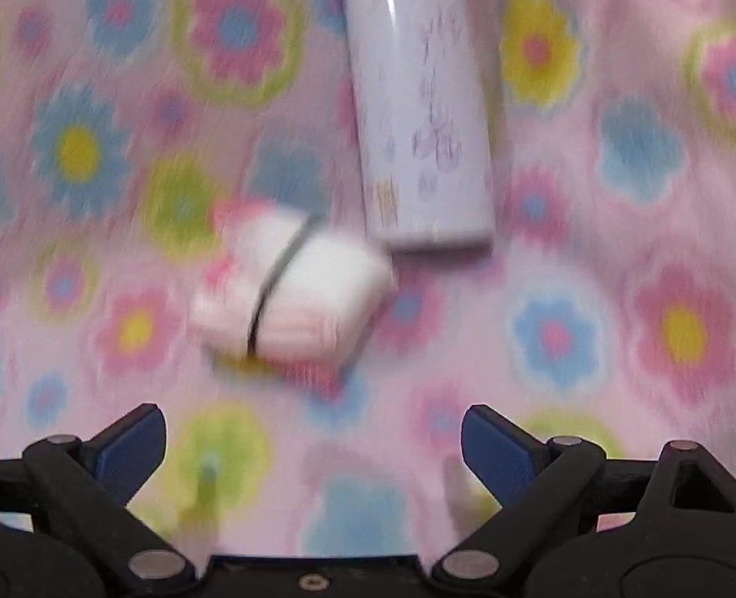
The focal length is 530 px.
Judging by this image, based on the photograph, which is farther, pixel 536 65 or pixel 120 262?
pixel 120 262

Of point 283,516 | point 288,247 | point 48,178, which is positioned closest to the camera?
point 283,516

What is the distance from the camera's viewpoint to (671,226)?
186mm

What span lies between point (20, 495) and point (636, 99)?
23.9cm

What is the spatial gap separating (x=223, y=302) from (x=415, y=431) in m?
0.09

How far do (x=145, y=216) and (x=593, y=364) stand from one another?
224 millimetres

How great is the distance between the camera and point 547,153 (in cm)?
23.5

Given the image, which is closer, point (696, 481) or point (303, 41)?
point (696, 481)

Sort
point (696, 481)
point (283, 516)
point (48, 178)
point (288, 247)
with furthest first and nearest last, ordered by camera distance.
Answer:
point (48, 178) > point (288, 247) > point (283, 516) > point (696, 481)

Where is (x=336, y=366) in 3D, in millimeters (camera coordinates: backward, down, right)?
(-218, 28, -13)

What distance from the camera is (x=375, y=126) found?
227 millimetres

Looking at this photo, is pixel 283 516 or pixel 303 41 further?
pixel 303 41

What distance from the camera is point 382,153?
0.740 feet

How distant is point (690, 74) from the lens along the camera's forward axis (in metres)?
0.17

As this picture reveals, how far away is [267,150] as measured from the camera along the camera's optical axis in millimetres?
254

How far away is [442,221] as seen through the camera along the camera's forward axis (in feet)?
0.73

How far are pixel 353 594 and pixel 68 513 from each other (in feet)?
0.13

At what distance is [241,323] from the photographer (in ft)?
0.63

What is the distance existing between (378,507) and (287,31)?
0.22 meters

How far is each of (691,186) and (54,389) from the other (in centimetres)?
29.7

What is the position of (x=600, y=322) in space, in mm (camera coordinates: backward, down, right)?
(-216, 10, 100)

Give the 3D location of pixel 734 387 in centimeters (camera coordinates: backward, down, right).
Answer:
(-16.1, 3.3, 13.6)

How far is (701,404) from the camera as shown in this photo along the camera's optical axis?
0.17 meters
